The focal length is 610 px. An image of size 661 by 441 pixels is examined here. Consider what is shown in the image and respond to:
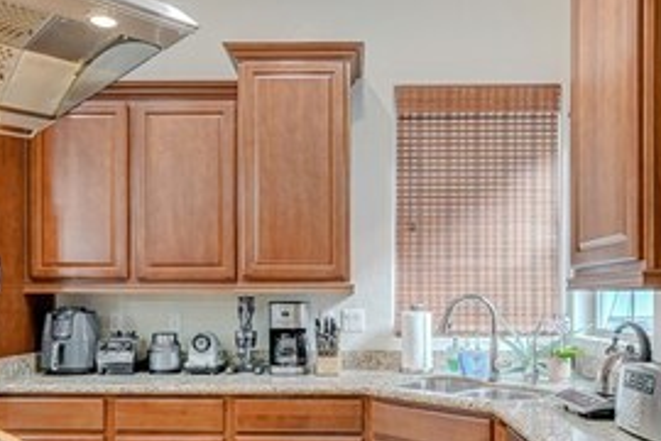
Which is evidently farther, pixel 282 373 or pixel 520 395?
pixel 282 373

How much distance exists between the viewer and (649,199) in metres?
1.59

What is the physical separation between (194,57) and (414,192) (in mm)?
1354

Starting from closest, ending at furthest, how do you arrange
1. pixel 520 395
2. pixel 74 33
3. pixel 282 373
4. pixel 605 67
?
pixel 74 33 < pixel 605 67 < pixel 520 395 < pixel 282 373

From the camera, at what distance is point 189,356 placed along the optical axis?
3000 mm

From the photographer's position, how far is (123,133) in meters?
2.99

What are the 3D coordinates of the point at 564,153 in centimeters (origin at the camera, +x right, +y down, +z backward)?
(118, -31, -316)

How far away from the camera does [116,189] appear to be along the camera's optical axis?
2.97 metres

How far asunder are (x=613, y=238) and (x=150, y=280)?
6.75ft

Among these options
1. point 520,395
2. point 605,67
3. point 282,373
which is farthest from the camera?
point 282,373

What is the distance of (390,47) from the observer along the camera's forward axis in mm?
3308

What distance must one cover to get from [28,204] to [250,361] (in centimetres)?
130

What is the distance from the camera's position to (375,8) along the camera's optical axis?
10.9 feet

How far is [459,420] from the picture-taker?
218cm

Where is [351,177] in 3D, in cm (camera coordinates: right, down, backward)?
(11, -19, -316)

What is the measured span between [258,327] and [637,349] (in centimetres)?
180

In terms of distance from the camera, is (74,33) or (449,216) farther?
(449,216)

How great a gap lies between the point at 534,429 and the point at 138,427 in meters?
1.69

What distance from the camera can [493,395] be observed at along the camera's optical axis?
2437mm

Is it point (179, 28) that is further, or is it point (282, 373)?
point (282, 373)

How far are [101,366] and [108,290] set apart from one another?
376 millimetres

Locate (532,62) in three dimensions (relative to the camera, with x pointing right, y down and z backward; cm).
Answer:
(102, -76, -324)

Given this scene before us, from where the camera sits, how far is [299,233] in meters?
2.86
